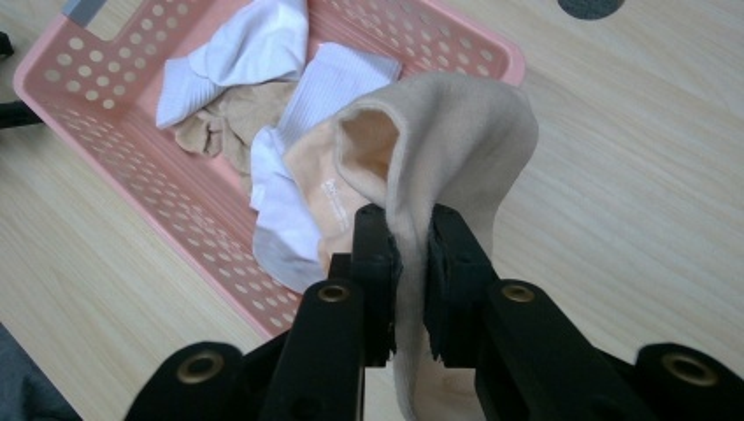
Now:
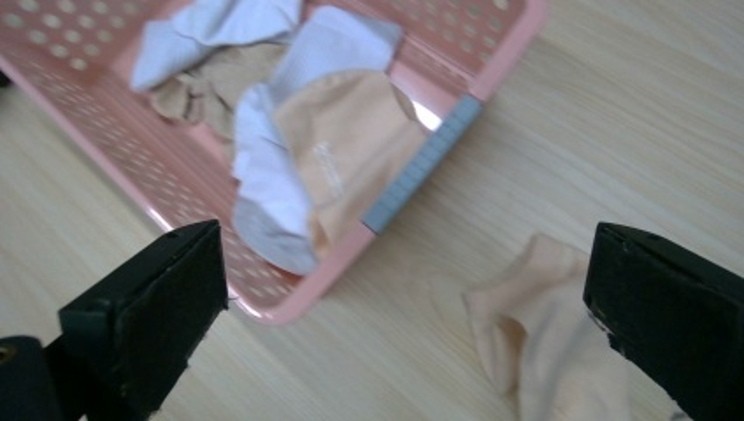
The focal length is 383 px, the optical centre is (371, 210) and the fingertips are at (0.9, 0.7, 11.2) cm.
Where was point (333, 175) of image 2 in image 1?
[340, 209]
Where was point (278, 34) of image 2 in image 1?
[286, 73]
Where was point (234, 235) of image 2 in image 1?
[254, 263]
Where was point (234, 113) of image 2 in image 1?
[249, 149]
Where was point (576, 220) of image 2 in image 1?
[558, 242]
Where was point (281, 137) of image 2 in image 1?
[292, 175]
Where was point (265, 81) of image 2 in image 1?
[276, 121]
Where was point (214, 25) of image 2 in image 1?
[228, 66]
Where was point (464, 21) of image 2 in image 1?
[456, 64]
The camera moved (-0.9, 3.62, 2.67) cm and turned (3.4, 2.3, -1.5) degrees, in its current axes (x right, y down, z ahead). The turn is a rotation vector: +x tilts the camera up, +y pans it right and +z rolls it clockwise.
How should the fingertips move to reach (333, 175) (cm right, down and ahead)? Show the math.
Match in image 1: (340, 209)
Lens distortion: small
Without the rotation = (340, 209) rotated by (-3.4, -2.3, 1.5) degrees = (324, 231)
Shift in y = 231 - 175 = 56 px
Pixels from centre = 231 - 210 = 21 px
Depth = (focal length × move down - pixels from centre × move ahead) / shift = (383 × 3.62 - 21 × 2.67) / 56 = (1386.46 - 56.07) / 56 = 1330.39 / 56 = 23.8 cm
Right of the camera = (x - centre x) × depth / focal length = (333 - 371) × 23.8 / 383 = -2.4 cm
Down from the camera = (y - centre y) × depth / focal length = (175 - 210) × 23.8 / 383 = -2.2 cm
From the fingertips = (right, down, depth) - fingertips = (-2.4, -2.2, 23.8) - (0.9, 0.7, 11.2) = (-3.3, -2.9, 12.6) cm
Between the fingers? no
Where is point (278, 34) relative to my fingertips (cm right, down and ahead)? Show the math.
Match in image 1: (286, 73)
Lens distortion: small
Without the rotation = (286, 73) rotated by (-3.4, -2.3, 1.5) degrees = (275, 95)
Shift in y = 95 - 34 = 61 px
Pixels from centre = 95 - 210 = -115 px
Depth = (focal length × move down - pixels from centre × move ahead) / shift = (383 × 3.62 - (-115) × 2.67) / 61 = (1386.46 - (-307.05)) / 61 = 1693.51 / 61 = 27.8 cm
Right of the camera = (x - centre x) × depth / focal length = (278 - 371) × 27.8 / 383 = -6.8 cm
Down from the camera = (y - centre y) × depth / focal length = (34 - 210) × 27.8 / 383 = -12.8 cm
From the fingertips = (right, down, depth) - fingertips = (-6.8, -12.8, 27.8) - (0.9, 0.7, 11.2) = (-7.7, -13.5, 16.6) cm
Between the fingers? no
